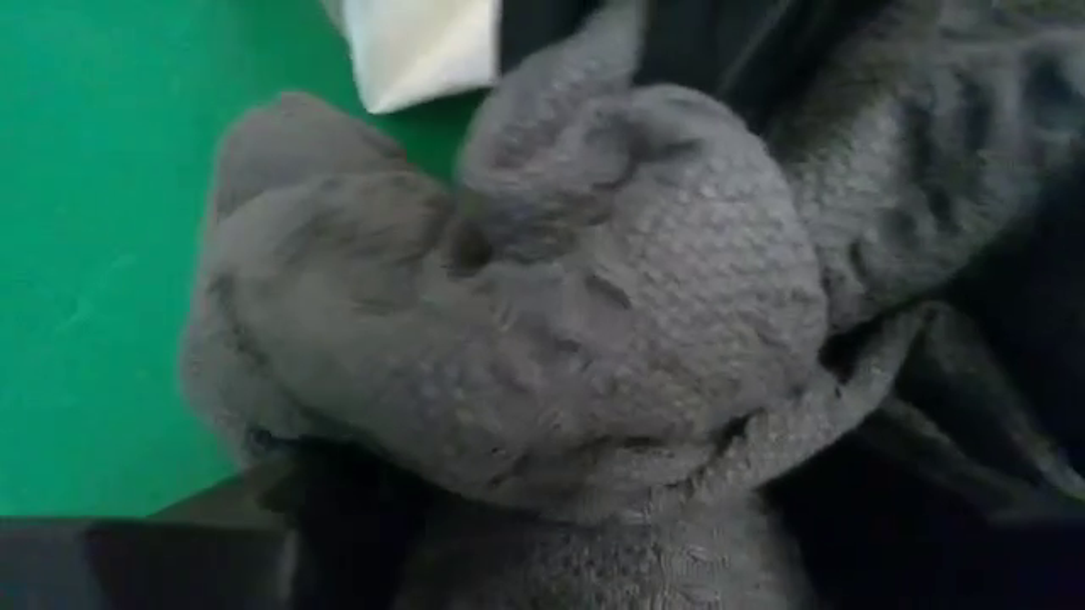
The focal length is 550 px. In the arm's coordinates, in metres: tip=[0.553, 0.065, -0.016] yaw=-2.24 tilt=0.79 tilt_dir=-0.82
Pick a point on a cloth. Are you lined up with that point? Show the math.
Cloth: pixel (600, 332)
Where the gripper would land if lowered vertically: (600, 400)
Offset right in the picture ≈ -0.013 m
Offset up in the picture ≈ -0.005 m, after correcting for the viewing angle (in raw pixels, the point is above the landing spot)
Picture right, in the arm's axes = (cos(yaw), sin(yaw)) = (cos(-2.24), sin(-2.24)) = (-0.620, -0.784)
Picture up, in the arm's axes = (-sin(yaw), cos(yaw)) = (0.784, -0.620)
Move = offset right · picture right + offset up · picture up = -0.013 · (-0.620, -0.784) + (-0.005) · (0.784, -0.620) = (0.004, 0.013) m
New position = tip + move = (0.553, 0.065) + (0.004, 0.013) = (0.557, 0.078) m
Length of the move = √(0.004² + 0.013²) = 0.014 m
Lined up (within 0.02 m)? 0.014 < 0.02, so yes
